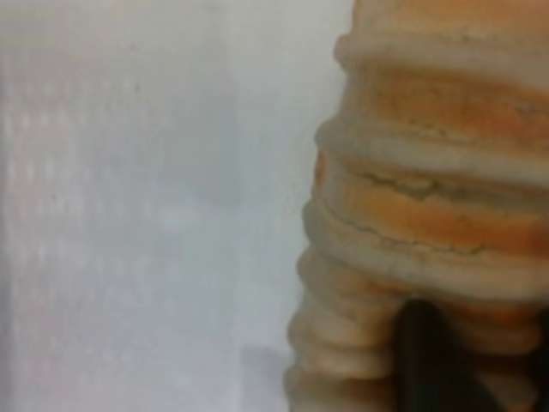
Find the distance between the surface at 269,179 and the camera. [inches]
5.2
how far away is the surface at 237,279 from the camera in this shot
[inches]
5.4
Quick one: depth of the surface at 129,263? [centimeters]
14.0
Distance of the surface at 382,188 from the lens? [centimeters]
10.8
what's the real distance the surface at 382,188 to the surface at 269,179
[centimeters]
3.4
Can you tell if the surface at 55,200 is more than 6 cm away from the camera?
Yes
